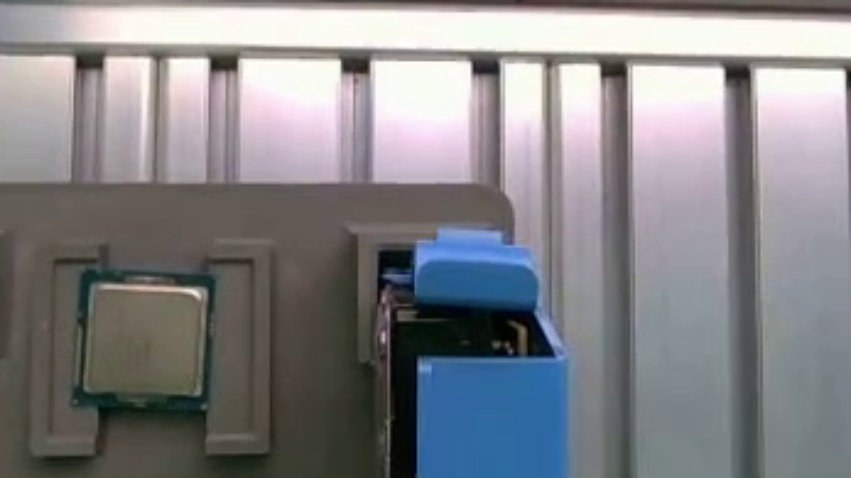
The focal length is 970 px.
1. the processor chip, width
1: 3.5 centimetres
2: 5.1 centimetres
1
2. Please report the distance between the lens and the processor chip.
1: 26.3 centimetres
2: 18.6 centimetres
3: 37.1 centimetres
4: 13.2 centimetres
1
